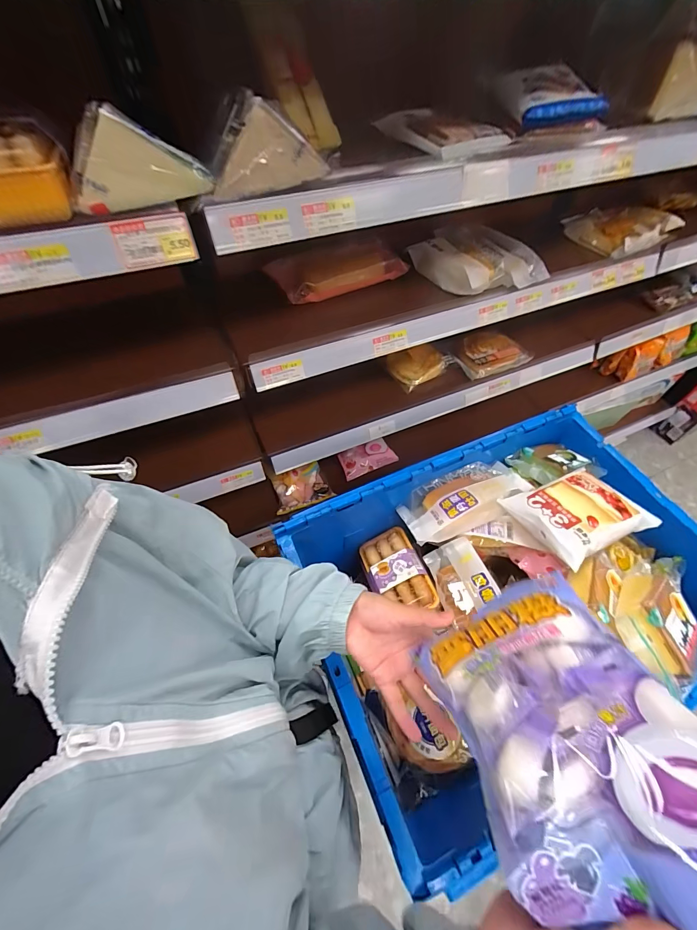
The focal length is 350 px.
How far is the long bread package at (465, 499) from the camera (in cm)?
59.3
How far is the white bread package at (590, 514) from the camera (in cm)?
52.8
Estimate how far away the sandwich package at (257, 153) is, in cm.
37.1
